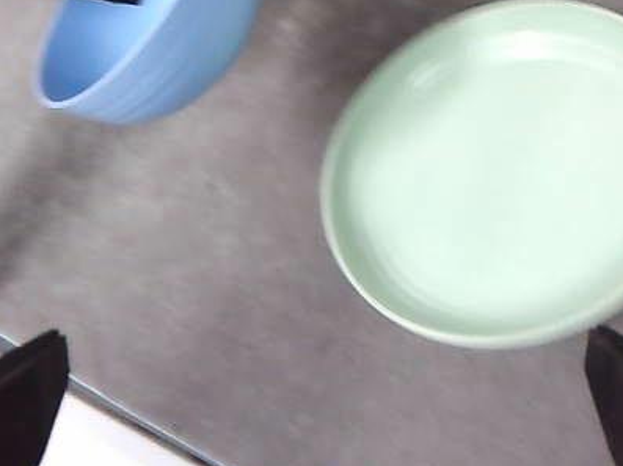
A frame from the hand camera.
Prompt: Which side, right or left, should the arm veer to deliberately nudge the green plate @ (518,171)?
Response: Right

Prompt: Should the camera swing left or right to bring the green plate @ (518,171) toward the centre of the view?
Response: Right

